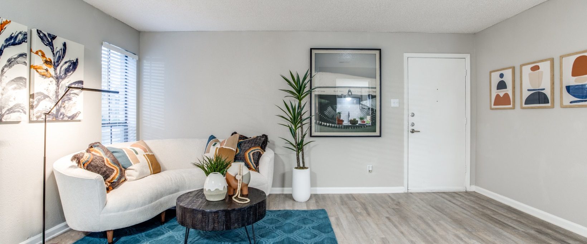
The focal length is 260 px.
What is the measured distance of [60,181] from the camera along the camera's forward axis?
2.11m

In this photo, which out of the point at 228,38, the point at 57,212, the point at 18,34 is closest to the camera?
the point at 18,34

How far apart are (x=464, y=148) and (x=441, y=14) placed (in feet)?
6.42

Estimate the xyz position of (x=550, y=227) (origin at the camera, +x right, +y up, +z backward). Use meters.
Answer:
(2.56, -1.05, -2.61)

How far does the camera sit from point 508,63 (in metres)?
3.27

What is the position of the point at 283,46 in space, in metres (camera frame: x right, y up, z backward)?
(-0.15, 1.08, -3.72)

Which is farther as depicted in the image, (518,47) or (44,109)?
(518,47)

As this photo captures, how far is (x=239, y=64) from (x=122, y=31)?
1517 millimetres

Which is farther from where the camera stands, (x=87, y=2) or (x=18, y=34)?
(x=87, y=2)

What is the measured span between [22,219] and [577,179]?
4.98 meters

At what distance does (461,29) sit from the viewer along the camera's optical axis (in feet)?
12.0

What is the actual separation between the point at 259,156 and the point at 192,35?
2.00 meters

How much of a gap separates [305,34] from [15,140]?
3219 mm

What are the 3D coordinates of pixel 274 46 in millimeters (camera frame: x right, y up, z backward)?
(-267, 1067, -3723)

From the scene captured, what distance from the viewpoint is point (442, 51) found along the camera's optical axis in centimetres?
380

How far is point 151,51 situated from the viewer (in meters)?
3.71

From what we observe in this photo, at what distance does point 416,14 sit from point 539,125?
1832 millimetres

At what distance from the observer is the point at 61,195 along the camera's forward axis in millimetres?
2145

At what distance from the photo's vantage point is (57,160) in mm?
2289

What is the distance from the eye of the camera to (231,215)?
6.20 feet

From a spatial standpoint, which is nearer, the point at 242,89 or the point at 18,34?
the point at 18,34

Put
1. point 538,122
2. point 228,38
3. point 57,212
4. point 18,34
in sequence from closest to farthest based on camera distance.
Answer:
point 18,34, point 57,212, point 538,122, point 228,38

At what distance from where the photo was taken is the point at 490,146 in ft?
11.7
